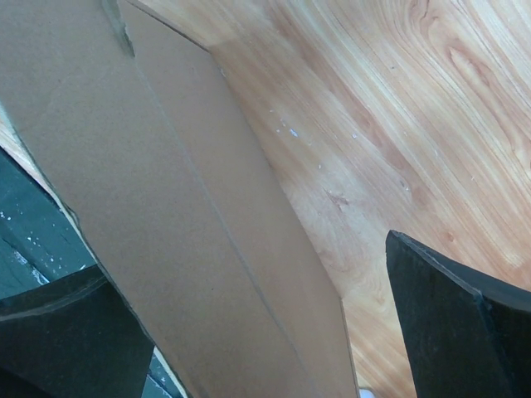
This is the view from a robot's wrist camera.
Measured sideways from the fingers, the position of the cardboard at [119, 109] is 1.8 in to the left.
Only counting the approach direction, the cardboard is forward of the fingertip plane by 0.5 in.
